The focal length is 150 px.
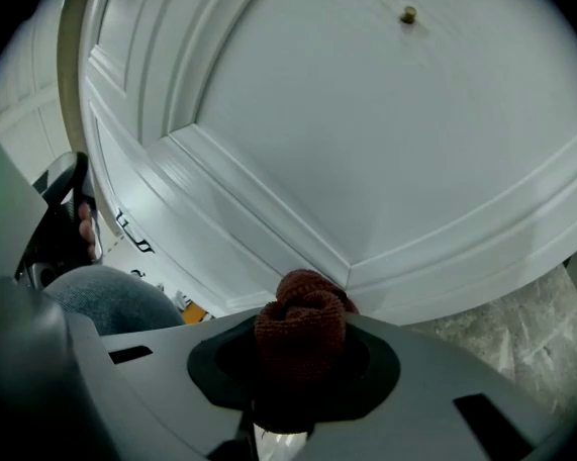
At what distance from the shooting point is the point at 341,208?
6.8cm

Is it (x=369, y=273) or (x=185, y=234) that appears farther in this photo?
(x=185, y=234)

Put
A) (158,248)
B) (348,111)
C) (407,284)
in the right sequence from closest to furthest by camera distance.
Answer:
(348,111)
(407,284)
(158,248)

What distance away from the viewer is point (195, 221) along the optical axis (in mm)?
121

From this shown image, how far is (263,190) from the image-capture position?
7.8 centimetres

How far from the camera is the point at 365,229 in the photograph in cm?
7.0

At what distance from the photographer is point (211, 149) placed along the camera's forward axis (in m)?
0.07

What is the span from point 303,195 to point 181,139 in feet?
0.26

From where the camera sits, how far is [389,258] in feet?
0.23

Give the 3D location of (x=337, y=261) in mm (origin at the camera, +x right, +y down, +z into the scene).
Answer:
(29, 19, 89)

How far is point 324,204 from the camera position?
0.231 feet

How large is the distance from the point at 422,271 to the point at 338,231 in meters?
0.05

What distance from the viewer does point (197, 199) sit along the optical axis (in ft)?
0.33

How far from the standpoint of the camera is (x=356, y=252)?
8.0 cm

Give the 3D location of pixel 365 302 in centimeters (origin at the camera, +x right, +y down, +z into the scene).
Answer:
(5.6, 5.3, 9.8)

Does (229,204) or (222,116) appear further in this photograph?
(229,204)

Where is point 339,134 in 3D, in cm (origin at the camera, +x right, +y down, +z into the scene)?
(1.8, -3.5, 5.0)

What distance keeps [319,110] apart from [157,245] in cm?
32.2

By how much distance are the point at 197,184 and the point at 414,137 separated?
0.12 m

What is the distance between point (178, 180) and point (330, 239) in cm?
11.2

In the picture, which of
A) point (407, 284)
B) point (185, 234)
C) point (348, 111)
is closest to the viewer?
point (348, 111)

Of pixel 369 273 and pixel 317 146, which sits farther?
pixel 369 273

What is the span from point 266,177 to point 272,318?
0.07m
